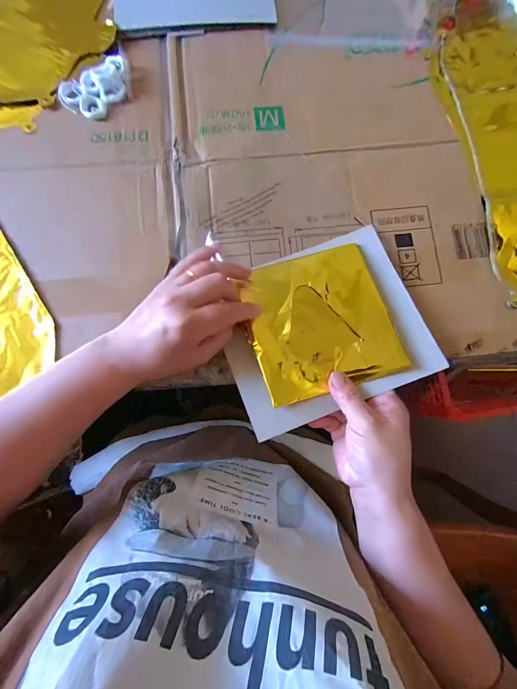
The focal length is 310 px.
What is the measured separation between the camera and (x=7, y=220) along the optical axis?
0.320m

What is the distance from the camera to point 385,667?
0.176 m

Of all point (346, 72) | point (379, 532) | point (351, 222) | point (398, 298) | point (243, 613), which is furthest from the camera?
point (346, 72)

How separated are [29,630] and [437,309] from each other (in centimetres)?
39.9

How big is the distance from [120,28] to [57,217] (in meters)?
0.257

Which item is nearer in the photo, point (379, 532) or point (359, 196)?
point (379, 532)

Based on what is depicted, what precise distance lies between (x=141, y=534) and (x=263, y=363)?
16.0 cm

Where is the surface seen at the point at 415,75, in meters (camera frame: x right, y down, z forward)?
(0.190, -0.325, 0.370)

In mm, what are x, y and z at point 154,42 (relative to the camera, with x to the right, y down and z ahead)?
(-128, -372, 377)

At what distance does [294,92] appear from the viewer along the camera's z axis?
0.361m

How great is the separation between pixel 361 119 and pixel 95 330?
0.378m

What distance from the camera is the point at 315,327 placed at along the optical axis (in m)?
0.297

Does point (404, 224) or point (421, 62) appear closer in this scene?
point (404, 224)

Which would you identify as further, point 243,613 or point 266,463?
point 266,463

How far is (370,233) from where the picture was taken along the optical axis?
0.324 m

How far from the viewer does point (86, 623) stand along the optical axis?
0.521ft

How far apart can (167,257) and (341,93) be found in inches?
11.16

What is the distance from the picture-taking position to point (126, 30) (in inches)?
14.65

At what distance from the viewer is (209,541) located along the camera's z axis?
221 millimetres

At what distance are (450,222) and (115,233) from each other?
365 mm

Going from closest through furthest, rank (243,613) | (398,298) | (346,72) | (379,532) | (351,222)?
(243,613), (379,532), (398,298), (351,222), (346,72)

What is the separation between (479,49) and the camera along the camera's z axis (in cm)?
37.7

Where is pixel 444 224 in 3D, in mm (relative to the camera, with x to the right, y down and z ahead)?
(206, -133, 339)
